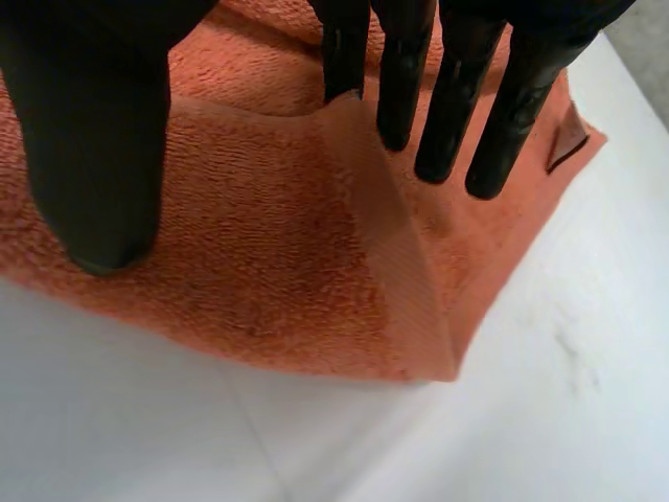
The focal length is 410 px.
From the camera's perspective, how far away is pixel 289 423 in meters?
0.125

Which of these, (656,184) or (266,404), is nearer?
(266,404)

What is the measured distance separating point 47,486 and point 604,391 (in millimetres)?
237

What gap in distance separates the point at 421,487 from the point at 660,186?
0.378 m

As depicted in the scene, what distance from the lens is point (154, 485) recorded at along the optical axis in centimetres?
10.2

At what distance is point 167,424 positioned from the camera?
0.109 m

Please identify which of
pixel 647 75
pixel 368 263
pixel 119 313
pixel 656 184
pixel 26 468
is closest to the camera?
pixel 26 468

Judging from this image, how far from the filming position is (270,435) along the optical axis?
0.121 m

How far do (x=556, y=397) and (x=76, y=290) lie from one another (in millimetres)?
198

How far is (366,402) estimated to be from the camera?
0.140 m

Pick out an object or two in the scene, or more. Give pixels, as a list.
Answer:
- towel (261, 241)

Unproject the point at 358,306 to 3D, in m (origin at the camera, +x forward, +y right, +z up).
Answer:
(0.139, 0.009, -0.020)

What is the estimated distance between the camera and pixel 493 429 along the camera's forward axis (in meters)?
0.163

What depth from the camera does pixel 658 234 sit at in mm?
323

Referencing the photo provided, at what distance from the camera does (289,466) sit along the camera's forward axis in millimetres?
120

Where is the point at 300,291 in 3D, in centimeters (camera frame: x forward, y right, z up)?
(13.0, -1.0, -1.4)

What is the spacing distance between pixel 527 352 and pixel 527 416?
0.029 meters

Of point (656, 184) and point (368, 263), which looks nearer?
point (368, 263)
